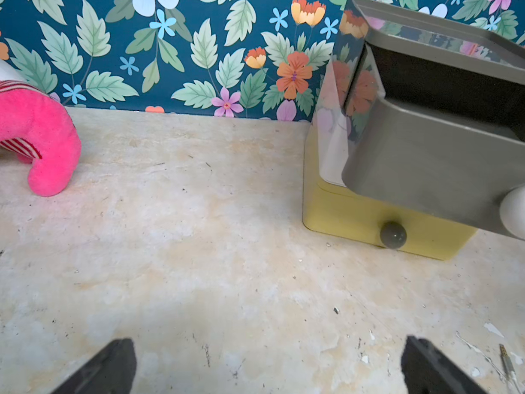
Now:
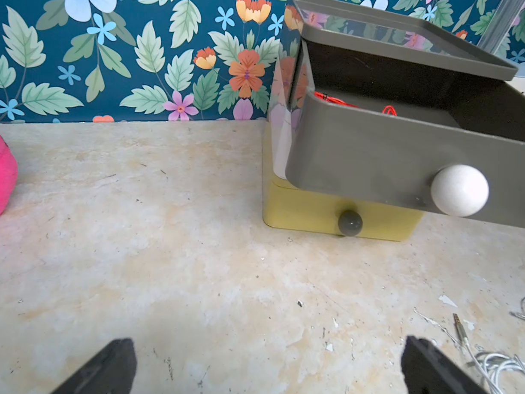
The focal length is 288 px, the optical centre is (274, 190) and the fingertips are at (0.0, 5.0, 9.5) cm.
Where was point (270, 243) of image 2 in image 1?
[308, 246]
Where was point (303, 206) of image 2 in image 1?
[344, 212]
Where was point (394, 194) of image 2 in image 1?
[459, 209]
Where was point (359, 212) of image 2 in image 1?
[404, 224]
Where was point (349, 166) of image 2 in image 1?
[413, 176]
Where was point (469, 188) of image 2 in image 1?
out of view
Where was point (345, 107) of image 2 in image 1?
[418, 114]
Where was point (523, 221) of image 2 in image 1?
out of view
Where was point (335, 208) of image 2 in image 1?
[378, 218]
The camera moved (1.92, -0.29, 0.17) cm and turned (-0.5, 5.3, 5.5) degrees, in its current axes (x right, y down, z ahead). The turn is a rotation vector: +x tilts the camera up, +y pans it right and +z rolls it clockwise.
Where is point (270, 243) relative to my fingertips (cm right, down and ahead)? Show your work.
Match in image 1: (308, 246)
Lens distortion: small
With the camera's turn undone = (308, 246) rotated by (0.5, -5.3, -5.5) degrees = (286, 241)
Parallax in x = 286 - 270 = 16 px
Pixels from centre = 286 - 274 = 12 px
Depth = (focal length * move right - pixels from centre * move ahead) / parallax = (288 * 1.92 - 12 * 0.17) / 16 = (552.96 - 2.04) / 16 = 550.92 / 16 = 34.4 cm
Right of the camera ≈ -0.5 cm
Down from the camera ≈ 6.0 cm
Offset = (right, down, depth) - fingertips = (-0.5, 6.0, 34.4) - (0.0, 5.0, 9.5) = (-0.5, 1.0, 24.9) cm
If I closed now, would that point be between the fingertips? no
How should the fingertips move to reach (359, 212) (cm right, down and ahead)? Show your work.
Match in image 1: (404, 224)
Lens distortion: small
With the camera's turn undone = (404, 224) rotated by (0.5, -5.3, -5.5) degrees = (375, 209)
Parallax in x = 375 - 359 = 16 px
Pixels from centre = 375 - 274 = 101 px
Depth = (focal length * move right - pixels from centre * move ahead) / parallax = (288 * 1.92 - 101 * 0.17) / 16 = (552.96 - 17.17) / 16 = 535.79 / 16 = 33.5 cm
Right of the camera ≈ 9.9 cm
Down from the camera ≈ 2.4 cm
Offset = (right, down, depth) - fingertips = (9.9, 2.4, 33.5) - (0.0, 5.0, 9.5) = (9.9, -2.6, 24.0) cm
If I closed now, would that point be between the fingertips? no
